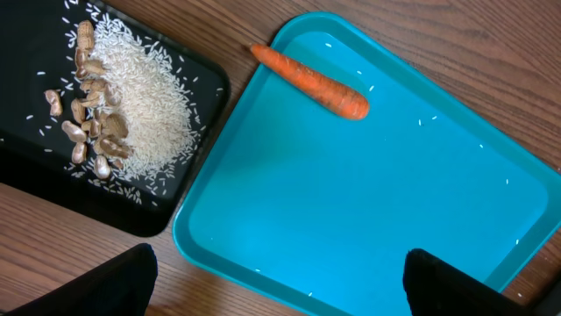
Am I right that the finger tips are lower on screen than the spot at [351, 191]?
yes

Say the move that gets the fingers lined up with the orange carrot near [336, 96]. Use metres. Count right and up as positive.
+0.052, +0.007

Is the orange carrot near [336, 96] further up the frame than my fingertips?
yes

